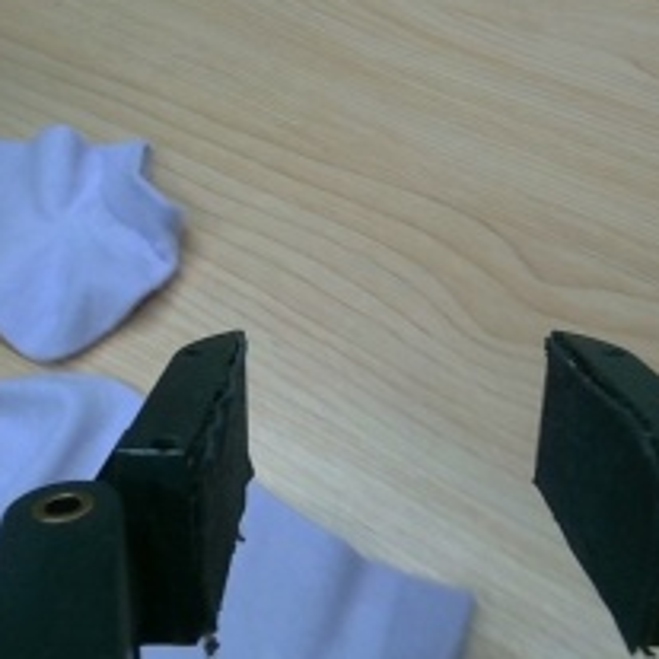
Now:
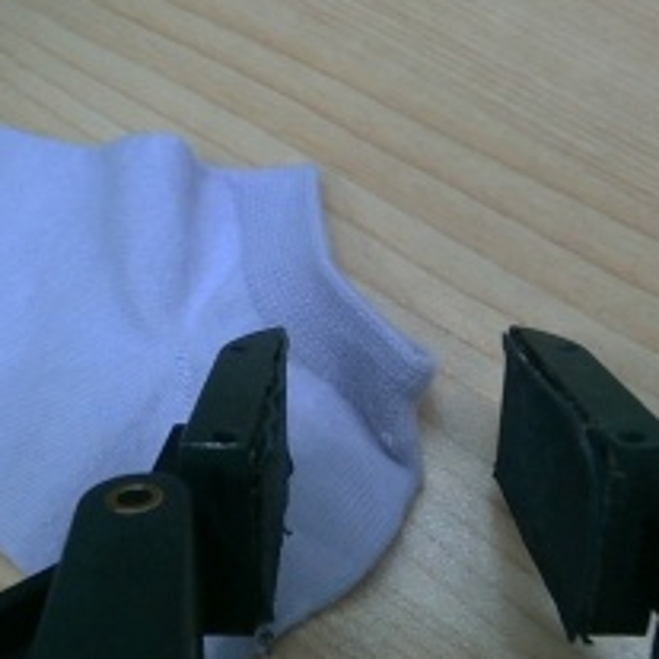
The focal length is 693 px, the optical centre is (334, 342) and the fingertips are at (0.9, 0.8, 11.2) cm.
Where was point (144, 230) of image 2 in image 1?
[49, 172]
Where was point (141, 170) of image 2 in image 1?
[48, 145]
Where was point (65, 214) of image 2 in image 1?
[11, 175]
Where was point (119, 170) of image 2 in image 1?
[37, 149]
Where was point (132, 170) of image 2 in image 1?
[43, 147]
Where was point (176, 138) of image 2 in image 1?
[69, 129]
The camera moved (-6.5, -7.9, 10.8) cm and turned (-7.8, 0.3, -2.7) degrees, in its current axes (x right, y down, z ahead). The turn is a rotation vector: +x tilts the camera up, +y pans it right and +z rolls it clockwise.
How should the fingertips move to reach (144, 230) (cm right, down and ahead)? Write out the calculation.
In image 1: (49, 172)
Lens distortion: small
Corrected for the turn = (49, 172) rotated by (7.8, -0.3, 2.7) degrees = (43, 53)
Disparity in y = 53 - 230 = -177 px
Pixels from centre = 53 - 342 = -289 px
Depth = (focal length × move down - pixels from centre × move ahead) / disparity = (693 × (-7.9) - (-289) × 10.8) / (-177) = (-5474.7 - (-3121.2)) / (-177) = -2353.5 / (-177) = 13.3 cm
Right of the camera = (x - centre x) × depth / focal length = (144 - 334) × 13.3 / 693 = -3.6 cm
Down from the camera = (y - centre y) × depth / focal length = (230 - 342) × 13.3 / 693 = -2.1 cm
From the fingertips = (right, down, depth) - fingertips = (-3.6, -2.1, 13.3) - (0.9, 0.8, 11.2) = (-4.5, -2.9, 2.1) cm
Between the fingers? no
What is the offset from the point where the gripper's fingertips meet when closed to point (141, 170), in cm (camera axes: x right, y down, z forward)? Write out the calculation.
In image 1: (48, 145)
Lens distortion: small
Corrected for the turn = (48, 145) rotated by (7.8, -0.3, 2.7) degrees = (41, 23)
Disparity in y = 23 - 170 = -147 px
Pixels from centre = 23 - 342 = -319 px
Depth = (focal length × move down - pixels from centre × move ahead) / disparity = (693 × (-7.9) - (-319) × 10.8) / (-147) = (-5474.7 - (-3445.2)) / (-147) = -2029.5 / (-147) = 13.8 cm
Right of the camera = (x - centre x) × depth / focal length = (141 - 334) × 13.8 / 693 = -3.8 cm
Down from the camera = (y - centre y) × depth / focal length = (170 - 342) × 13.8 / 693 = -3.4 cm
From the fingertips = (right, down, depth) - fingertips = (-3.8, -3.4, 13.8) - (0.9, 0.8, 11.2) = (-4.7, -4.2, 2.6) cm
Between the fingers? no
